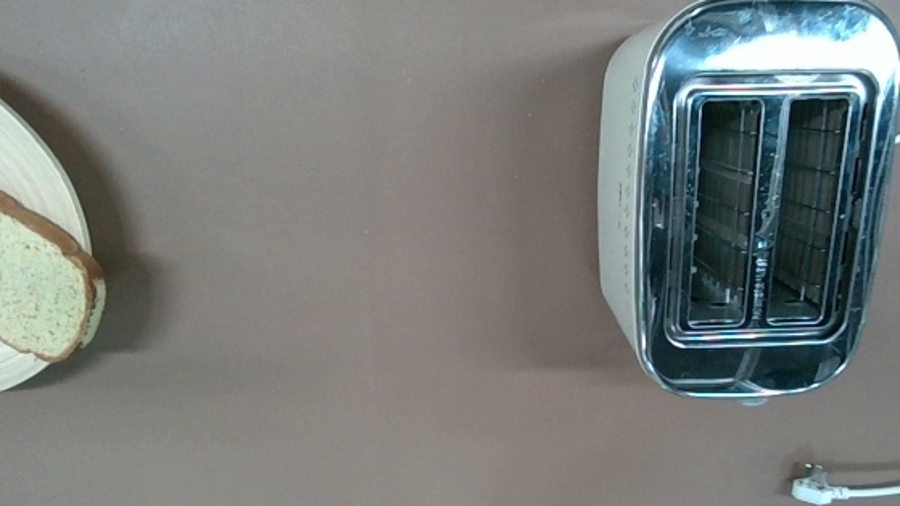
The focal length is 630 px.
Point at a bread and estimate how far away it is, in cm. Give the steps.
Position in the image: (49, 277)
Edges: (51, 223), (51, 361)
Span in the image = 361 − 223 = 138 px
Actual span ≈ 11.5 cm
Distance = focal length × actual span ÷ span in the image = 630 × 11.5 ÷ 138 = 52.5 cm
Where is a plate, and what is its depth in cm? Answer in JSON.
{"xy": [31, 176], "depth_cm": 50.1}
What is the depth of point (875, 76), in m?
0.35
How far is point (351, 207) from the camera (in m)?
0.55
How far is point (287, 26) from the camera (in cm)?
50.1
